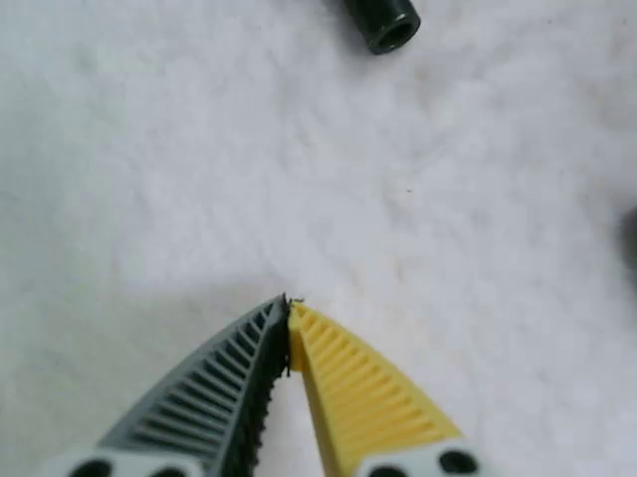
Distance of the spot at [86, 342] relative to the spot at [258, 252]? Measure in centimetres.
5.9 centimetres
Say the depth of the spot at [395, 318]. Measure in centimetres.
13.6 centimetres
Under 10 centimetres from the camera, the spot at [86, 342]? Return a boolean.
false
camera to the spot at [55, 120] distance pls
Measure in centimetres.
14.9 centimetres
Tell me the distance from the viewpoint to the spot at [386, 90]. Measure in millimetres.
145 millimetres
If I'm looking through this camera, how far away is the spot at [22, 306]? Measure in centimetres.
14.0 centimetres
